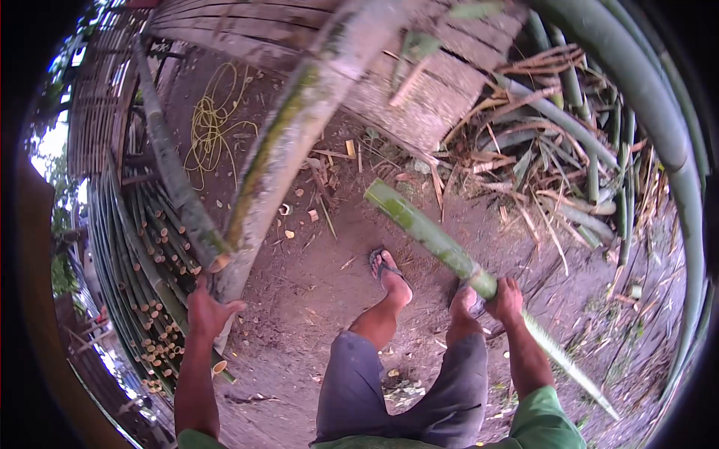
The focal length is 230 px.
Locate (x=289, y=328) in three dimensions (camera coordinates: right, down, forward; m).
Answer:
(-0.413, 0.555, 1.109)

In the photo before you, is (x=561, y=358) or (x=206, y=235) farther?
(x=561, y=358)

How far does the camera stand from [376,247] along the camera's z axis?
2.933ft

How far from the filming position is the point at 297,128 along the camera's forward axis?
200 mm

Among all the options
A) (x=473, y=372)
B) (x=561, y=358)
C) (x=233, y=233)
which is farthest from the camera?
(x=561, y=358)

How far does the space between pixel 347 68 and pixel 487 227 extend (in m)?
0.72

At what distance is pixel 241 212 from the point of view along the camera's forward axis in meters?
0.25

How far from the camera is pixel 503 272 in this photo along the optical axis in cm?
75.1

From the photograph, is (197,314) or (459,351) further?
(459,351)

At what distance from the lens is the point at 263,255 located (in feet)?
3.51

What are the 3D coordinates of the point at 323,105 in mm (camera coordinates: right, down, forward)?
(-41, -113, 195)

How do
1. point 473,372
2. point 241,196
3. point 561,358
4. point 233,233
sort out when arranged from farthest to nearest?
point 561,358 > point 473,372 > point 233,233 > point 241,196

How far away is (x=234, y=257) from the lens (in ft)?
0.95

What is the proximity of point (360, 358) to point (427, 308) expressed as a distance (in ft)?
1.64

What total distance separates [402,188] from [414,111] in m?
0.61

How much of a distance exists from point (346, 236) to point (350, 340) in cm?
48.4

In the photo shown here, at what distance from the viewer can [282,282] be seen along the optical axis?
1076mm

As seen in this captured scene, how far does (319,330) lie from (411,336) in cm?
45.8

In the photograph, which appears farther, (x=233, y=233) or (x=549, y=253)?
(x=549, y=253)

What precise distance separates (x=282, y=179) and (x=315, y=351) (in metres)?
1.12

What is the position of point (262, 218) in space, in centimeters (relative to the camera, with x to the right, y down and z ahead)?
(-13.0, -0.8, 26.9)

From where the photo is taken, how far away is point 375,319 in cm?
63.1

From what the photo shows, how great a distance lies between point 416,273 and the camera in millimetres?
871
